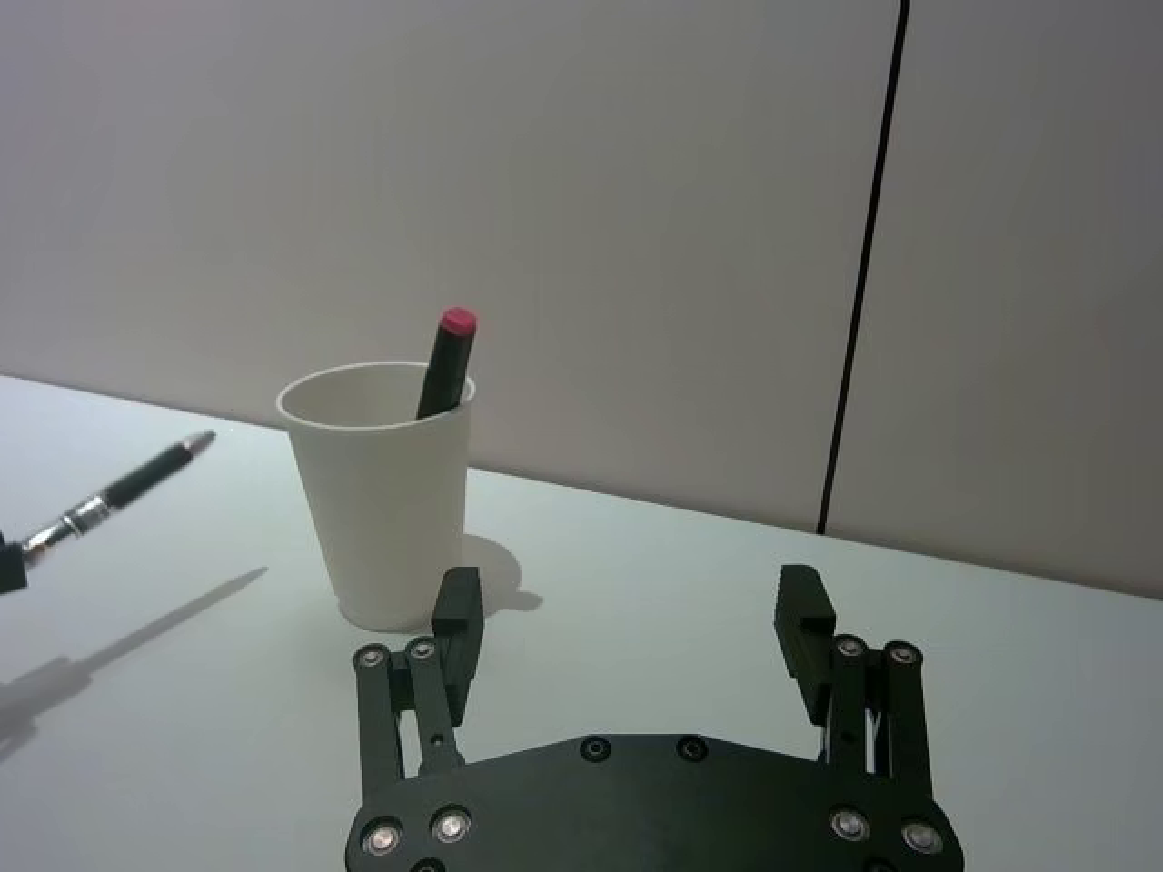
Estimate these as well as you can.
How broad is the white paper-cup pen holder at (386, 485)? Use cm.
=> about 6.8 centimeters
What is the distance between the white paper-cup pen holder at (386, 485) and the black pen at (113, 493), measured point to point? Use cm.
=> about 12.4 centimeters
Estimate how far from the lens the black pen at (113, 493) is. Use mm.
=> about 310 millimeters
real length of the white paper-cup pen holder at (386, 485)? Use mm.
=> about 130 millimeters
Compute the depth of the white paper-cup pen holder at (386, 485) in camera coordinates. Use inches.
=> about 11.7 inches
